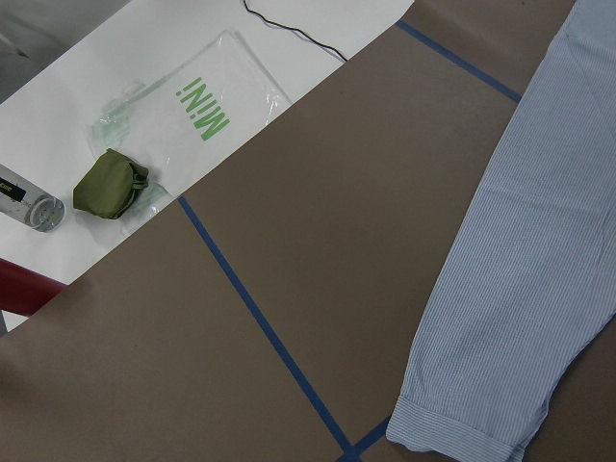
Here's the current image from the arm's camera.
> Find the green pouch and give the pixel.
(111, 184)
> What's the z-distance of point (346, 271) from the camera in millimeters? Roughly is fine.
508
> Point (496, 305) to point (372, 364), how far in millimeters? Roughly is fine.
136
